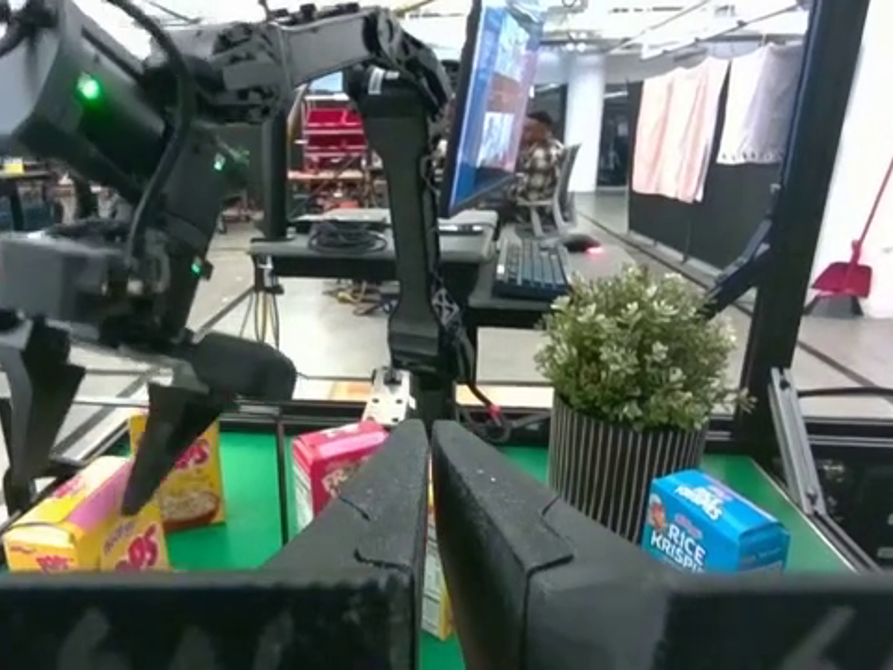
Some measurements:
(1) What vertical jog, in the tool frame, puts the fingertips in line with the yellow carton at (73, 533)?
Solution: Down: 12.8 cm
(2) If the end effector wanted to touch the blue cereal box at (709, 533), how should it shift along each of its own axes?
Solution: Right: 19.3 cm / down: 17.8 cm / forward: 20.6 cm
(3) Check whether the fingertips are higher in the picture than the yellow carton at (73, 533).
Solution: Yes
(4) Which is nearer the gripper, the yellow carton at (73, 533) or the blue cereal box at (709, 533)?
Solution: The yellow carton
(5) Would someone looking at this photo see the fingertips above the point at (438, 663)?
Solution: Yes
